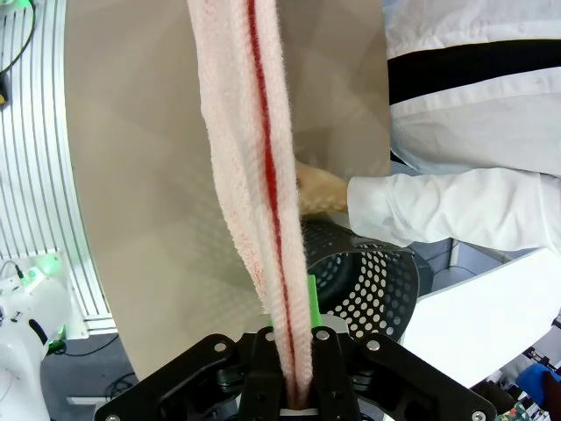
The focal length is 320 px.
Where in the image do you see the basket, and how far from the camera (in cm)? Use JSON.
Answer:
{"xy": [368, 273], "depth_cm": 61.0}

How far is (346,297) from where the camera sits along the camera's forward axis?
2.078 ft

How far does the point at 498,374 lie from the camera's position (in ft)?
7.44

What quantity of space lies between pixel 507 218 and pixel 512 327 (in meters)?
0.99

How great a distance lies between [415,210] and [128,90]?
0.48 meters

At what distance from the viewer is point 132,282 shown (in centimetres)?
54.0

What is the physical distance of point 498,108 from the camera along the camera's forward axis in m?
0.35

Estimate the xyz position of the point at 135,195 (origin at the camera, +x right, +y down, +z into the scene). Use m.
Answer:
(-0.252, -0.035, 0.501)

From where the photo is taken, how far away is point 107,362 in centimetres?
153.0

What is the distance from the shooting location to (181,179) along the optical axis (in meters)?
0.52

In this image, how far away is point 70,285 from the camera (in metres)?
0.63

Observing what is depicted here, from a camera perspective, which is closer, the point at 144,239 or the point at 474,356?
the point at 144,239

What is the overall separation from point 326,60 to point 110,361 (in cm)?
188.2

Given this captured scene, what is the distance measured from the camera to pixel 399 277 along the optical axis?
515 millimetres

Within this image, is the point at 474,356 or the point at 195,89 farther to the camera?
the point at 474,356

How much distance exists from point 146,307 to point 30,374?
0.28 m

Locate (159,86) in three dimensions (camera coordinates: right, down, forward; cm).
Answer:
(-20.3, -21.2, 46.3)

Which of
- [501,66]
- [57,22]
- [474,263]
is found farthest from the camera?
[474,263]

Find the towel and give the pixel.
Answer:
(259, 175)
